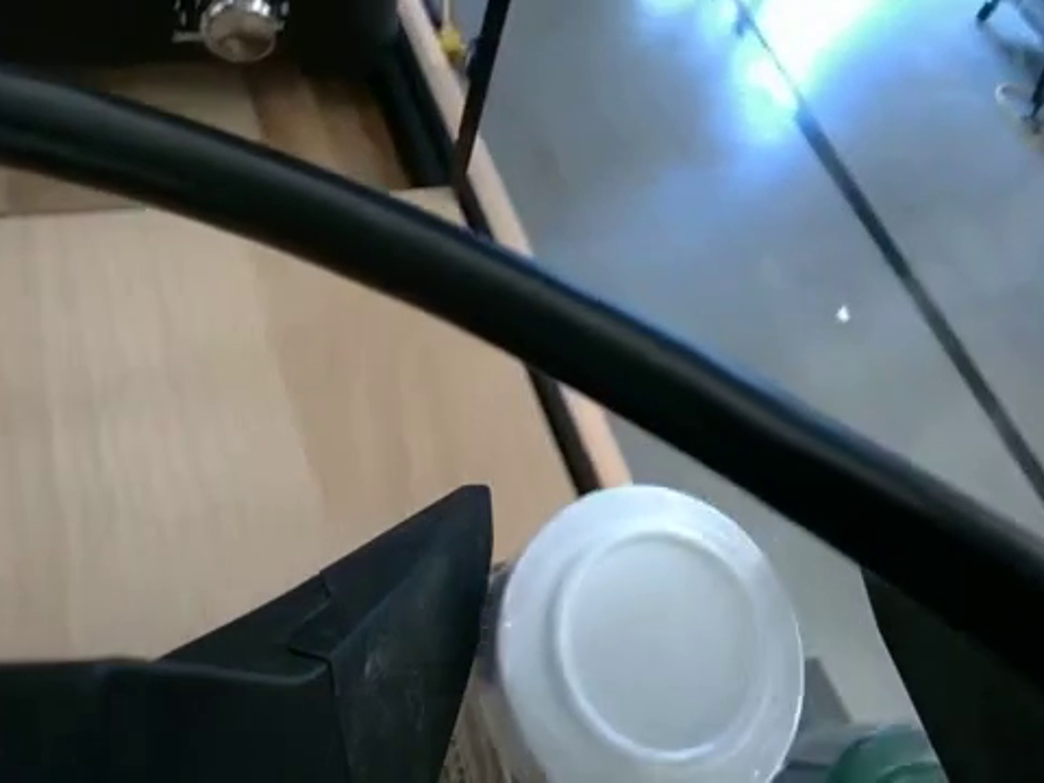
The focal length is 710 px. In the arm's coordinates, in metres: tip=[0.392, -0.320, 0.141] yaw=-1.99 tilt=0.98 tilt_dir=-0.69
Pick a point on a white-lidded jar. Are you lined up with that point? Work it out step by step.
White-lidded jar: pixel (655, 631)
Spot straight below the gripper: (500, 659)
Error right in the picture ≈ -0.010 m, after correcting for the viewing angle (in raw pixels, the point is right of the landing spot)
Error up in the picture ≈ -0.021 m, after correcting for the viewing angle (in raw pixels, the point is above the landing spot)
Picture right, in the arm's axes = (cos(yaw), sin(yaw)) = (cos(-1.99), sin(-1.99)) = (-0.407, -0.913)
Picture up, in the arm's axes = (-sin(yaw), cos(yaw)) = (0.913, -0.407)
Move = error right × picture right + error up × picture up = -0.010 × (-0.407, -0.913) + (-0.021) × (0.913, -0.407) = (-0.015, 0.018) m
Target = tip + move = (0.392, -0.320) + (-0.015, 0.018) = (0.377, -0.302) m
Distance to move = √((-0.015)² + 0.018²) = 0.023 m
Lined up (within 0.02 m)? 0.023 ≥ 0.02, so no
